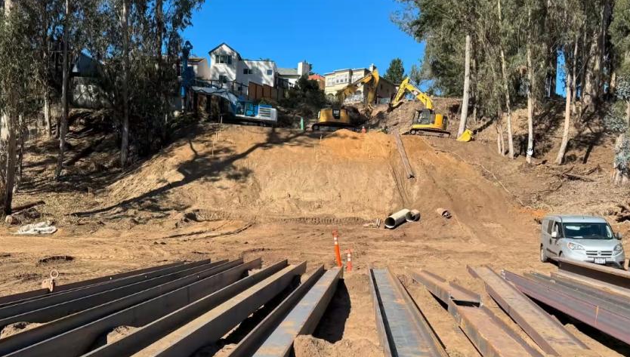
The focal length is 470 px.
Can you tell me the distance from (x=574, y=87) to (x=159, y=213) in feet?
92.1

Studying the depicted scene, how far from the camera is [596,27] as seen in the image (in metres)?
33.2

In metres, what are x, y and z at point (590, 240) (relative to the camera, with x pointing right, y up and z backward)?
(7.76, -1.74, -13.77)

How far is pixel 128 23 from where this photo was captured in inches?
1123

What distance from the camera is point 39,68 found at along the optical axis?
2101 centimetres

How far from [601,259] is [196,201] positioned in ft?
58.6

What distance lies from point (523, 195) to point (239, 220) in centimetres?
1546

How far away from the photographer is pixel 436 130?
33.1m

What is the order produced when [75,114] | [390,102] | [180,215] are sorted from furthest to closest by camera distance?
[390,102], [75,114], [180,215]

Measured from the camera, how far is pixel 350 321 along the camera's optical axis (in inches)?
316

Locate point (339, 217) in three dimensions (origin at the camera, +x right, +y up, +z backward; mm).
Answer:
(1213, -1961, -23877)

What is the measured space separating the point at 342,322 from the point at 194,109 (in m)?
33.0

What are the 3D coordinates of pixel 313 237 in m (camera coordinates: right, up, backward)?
(-0.06, -2.48, -20.08)

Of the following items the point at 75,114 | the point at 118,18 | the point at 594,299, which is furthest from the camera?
the point at 75,114

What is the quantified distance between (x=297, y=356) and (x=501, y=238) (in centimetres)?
1860

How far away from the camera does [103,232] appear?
19.3m

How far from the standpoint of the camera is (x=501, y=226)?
22990mm

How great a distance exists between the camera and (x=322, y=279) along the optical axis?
9.93 meters

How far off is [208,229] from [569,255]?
13935 millimetres

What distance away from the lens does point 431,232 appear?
2209 centimetres

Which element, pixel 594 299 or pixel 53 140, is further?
pixel 53 140

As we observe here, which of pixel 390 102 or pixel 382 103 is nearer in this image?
pixel 390 102
